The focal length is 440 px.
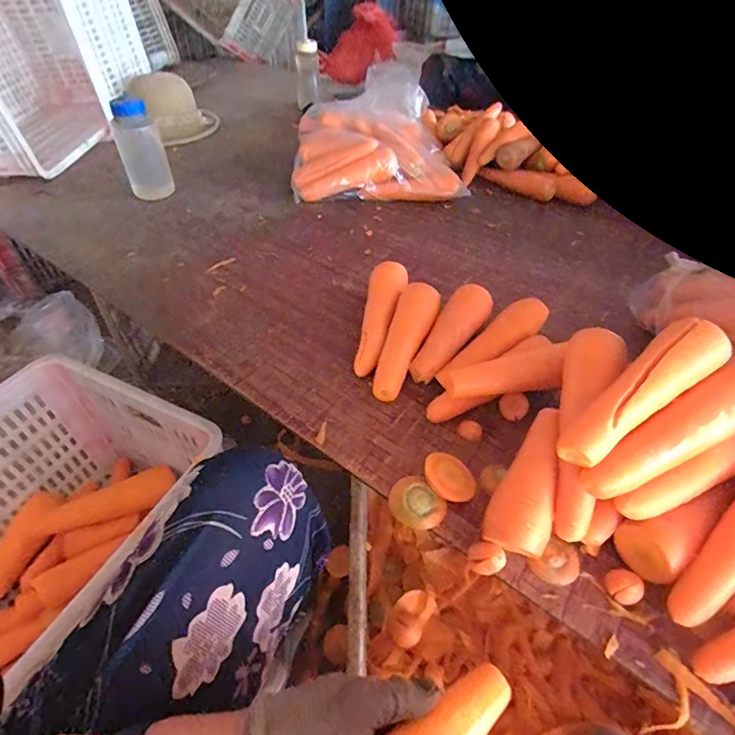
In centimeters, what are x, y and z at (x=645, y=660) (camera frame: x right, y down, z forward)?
(22.9, 24.2, 36.7)

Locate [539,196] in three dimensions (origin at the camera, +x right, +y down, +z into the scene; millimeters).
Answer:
(359, -356, 925)

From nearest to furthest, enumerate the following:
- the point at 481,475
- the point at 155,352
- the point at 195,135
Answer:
the point at 481,475, the point at 155,352, the point at 195,135

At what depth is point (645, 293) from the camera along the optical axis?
623mm

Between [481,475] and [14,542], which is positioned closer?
[481,475]

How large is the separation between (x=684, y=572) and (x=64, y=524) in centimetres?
80.7

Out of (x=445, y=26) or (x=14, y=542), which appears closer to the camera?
(x=14, y=542)

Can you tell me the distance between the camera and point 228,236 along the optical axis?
0.796 m

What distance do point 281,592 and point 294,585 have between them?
0.016 m

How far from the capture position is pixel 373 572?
55.9 cm

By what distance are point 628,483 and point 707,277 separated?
332 mm

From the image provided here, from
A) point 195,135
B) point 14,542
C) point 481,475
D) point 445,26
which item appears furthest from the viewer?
point 445,26

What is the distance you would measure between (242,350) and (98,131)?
88.2 centimetres

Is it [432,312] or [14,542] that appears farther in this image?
[14,542]

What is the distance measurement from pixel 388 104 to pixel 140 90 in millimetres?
604

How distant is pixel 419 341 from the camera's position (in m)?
0.576

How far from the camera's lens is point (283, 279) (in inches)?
28.36

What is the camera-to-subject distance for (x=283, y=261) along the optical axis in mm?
750

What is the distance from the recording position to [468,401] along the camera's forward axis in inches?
20.06

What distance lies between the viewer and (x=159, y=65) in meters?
1.490

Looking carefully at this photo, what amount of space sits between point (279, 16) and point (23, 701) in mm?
1956

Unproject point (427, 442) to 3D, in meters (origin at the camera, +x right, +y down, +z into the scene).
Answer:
(0.067, 0.085, 0.502)

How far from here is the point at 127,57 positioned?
1119mm
